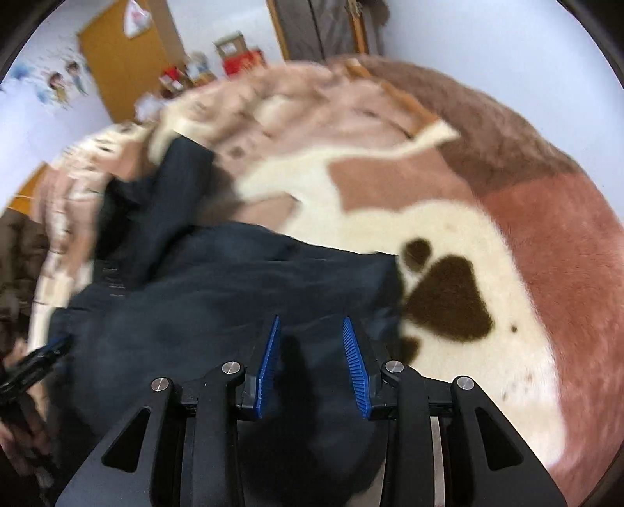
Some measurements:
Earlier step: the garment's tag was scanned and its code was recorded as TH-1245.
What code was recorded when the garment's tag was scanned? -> The recorded code was TH-1245.
What's the z-distance of the surface at (502,229) from the camera? -> 6.4 inches.
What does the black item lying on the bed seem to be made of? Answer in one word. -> Fabric
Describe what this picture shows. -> A black garment lies on a bed covered with a brown, pink and cream patterned blanket, with two black gripper jaws with blue pads in front of it.
Say the depth of the surface at (182,187). -> 8.6 inches.
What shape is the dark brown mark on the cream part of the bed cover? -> Like a paw print
